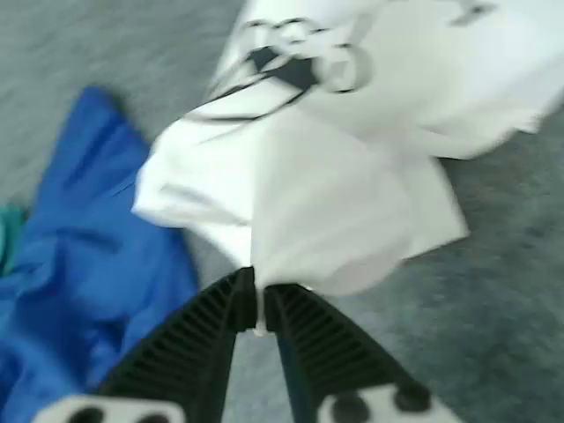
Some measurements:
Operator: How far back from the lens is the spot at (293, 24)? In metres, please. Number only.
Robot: 0.248
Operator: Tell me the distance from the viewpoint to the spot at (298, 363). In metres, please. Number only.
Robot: 0.090
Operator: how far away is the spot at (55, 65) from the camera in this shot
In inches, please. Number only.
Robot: 11.9
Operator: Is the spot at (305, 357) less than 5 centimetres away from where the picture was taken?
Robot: No
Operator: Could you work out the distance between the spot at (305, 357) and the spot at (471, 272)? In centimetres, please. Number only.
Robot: 17.8
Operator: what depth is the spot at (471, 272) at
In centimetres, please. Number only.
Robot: 23.5
